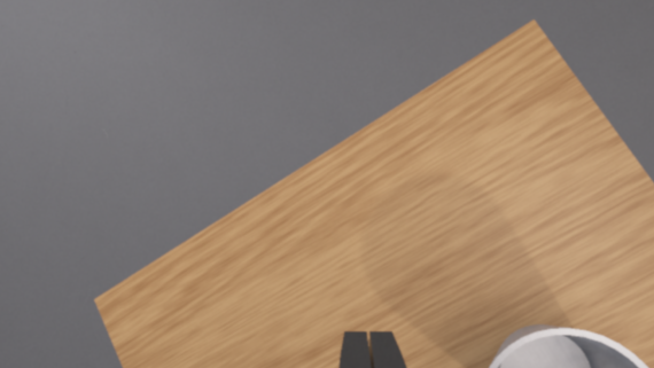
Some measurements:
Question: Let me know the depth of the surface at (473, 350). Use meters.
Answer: 0.328 m

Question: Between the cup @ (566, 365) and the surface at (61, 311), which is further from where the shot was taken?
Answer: The surface at (61, 311)

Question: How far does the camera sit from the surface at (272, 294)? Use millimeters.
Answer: 372 mm

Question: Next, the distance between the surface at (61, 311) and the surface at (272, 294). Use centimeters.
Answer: 19.6 cm

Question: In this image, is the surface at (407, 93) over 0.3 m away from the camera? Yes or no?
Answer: Yes

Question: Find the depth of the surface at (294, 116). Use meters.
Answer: 0.383 m

